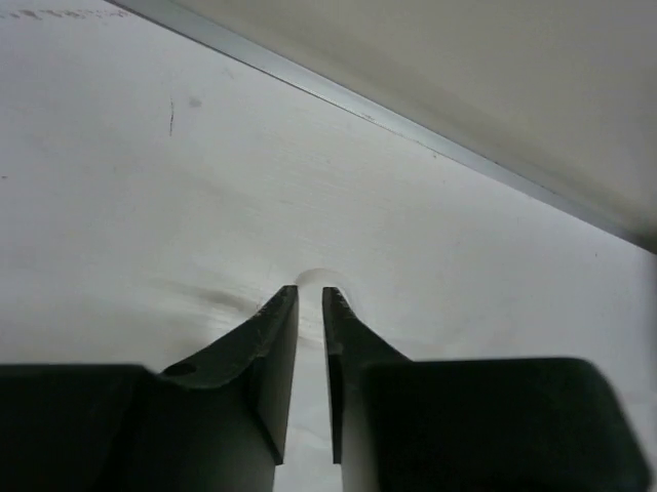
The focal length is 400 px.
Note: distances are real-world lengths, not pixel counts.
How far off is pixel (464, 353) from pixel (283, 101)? 25.4cm.
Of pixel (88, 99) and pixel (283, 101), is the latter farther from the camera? Yes.
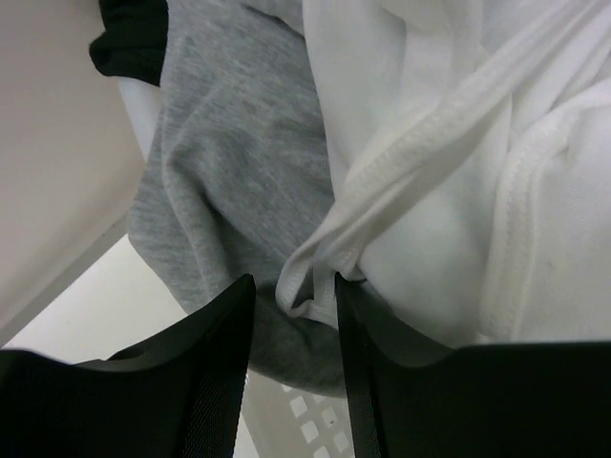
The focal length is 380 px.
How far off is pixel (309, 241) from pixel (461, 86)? 5.7cm.
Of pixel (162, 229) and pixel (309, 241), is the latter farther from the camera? No.
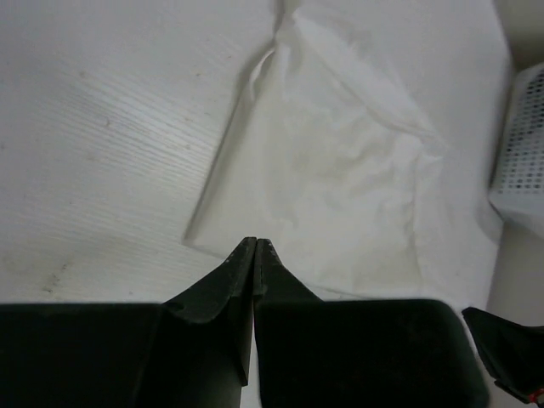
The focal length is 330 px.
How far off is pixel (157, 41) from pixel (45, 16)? 5.5cm.
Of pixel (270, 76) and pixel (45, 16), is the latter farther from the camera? No.
